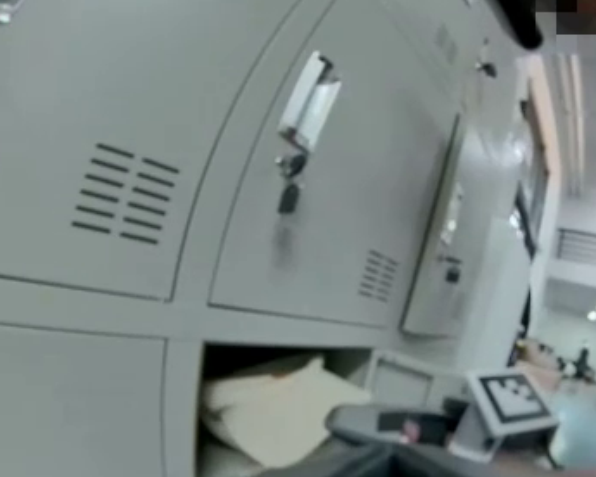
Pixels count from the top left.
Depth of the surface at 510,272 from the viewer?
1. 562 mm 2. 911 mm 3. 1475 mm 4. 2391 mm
1.
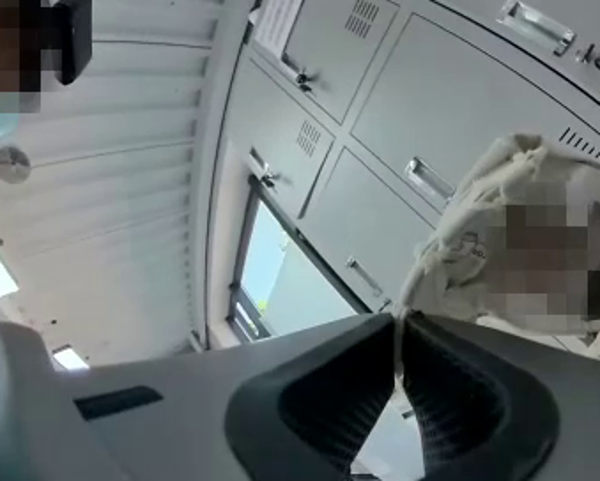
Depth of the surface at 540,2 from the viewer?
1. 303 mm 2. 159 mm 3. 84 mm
2.
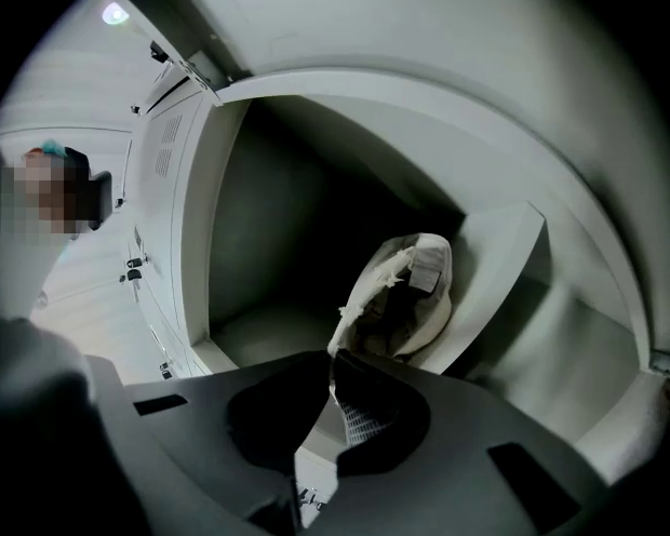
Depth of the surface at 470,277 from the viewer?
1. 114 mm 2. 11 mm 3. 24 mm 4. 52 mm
1.
